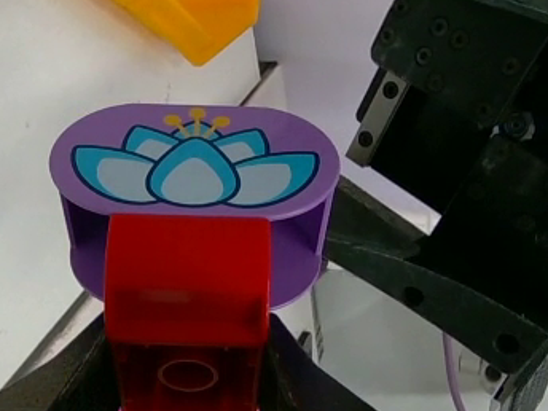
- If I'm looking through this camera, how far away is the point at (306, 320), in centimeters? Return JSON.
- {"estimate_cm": 106.1}
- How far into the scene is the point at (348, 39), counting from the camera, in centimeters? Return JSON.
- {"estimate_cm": 77.5}
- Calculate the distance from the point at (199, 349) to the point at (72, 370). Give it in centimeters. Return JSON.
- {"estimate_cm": 3.2}
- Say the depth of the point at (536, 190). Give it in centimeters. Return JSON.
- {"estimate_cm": 19.4}
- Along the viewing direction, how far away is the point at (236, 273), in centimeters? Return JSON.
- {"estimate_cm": 11.5}
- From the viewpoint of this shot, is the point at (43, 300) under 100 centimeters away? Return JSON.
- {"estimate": true}
